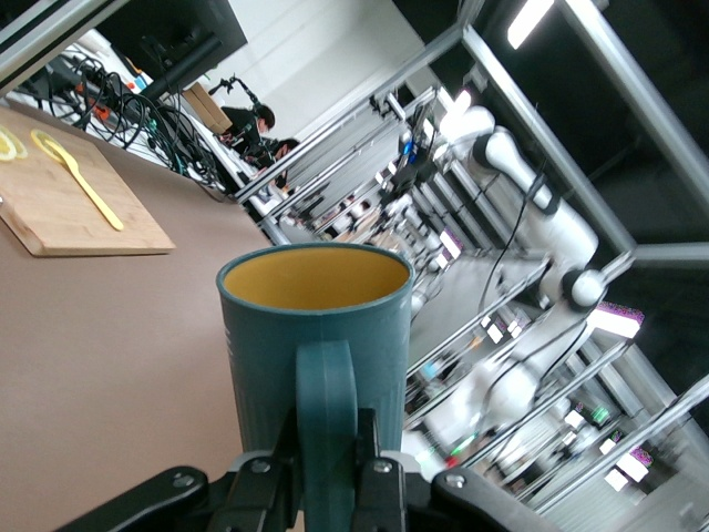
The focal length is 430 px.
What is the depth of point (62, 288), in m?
0.456
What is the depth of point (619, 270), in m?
1.660
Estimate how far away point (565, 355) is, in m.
1.058
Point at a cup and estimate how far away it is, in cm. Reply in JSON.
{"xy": [318, 313], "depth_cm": 14.7}
